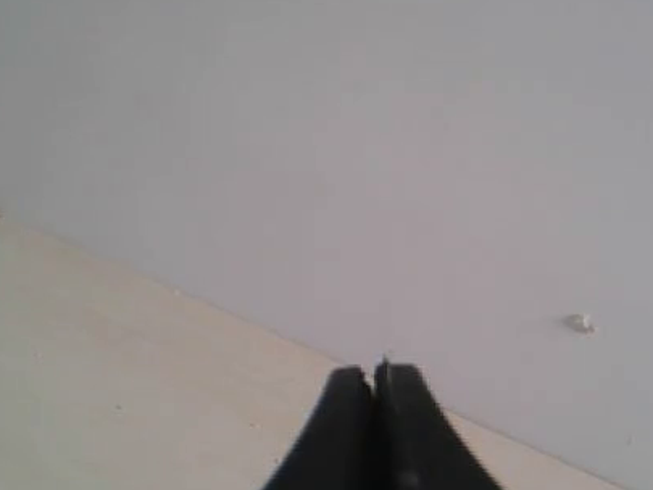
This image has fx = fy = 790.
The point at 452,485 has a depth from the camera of 82 millimeters.
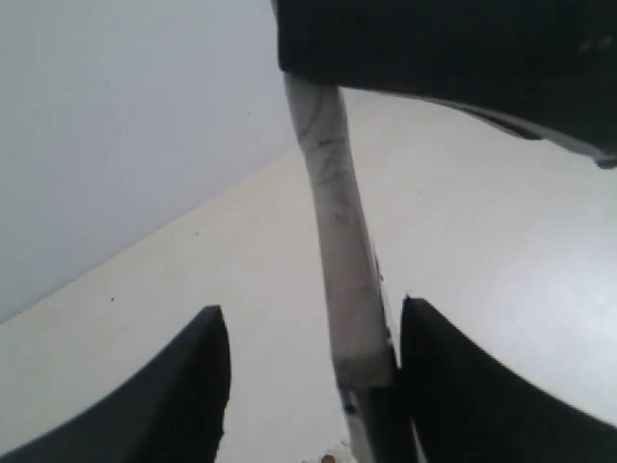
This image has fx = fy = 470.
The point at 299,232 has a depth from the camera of 491 millimeters.
